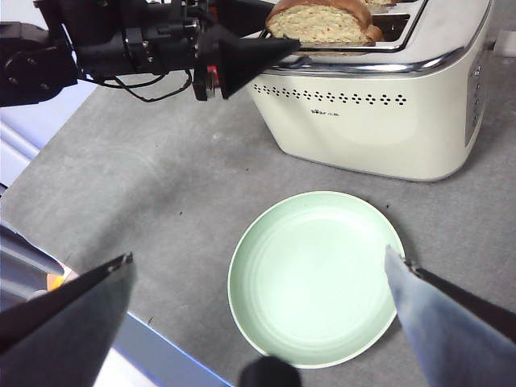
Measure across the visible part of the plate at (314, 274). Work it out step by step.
Actual span ≈ 20.0 cm
Edges: (302, 367), (324, 191)
Span in pixels = √((324 - 302)² + (367 - 191)²) = 177 px
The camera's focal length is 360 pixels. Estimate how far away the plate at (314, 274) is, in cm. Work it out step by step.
Depth = focal length · actual span / span in pixels = 360 · 20.0 / 177 = 40.7 cm
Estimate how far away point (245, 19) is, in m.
0.375
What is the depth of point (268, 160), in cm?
54.6
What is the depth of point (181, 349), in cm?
43.6
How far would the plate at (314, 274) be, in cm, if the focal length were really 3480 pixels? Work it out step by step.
Depth = focal length · actual span / span in pixels = 3480 · 20.0 / 177 = 393.2 cm
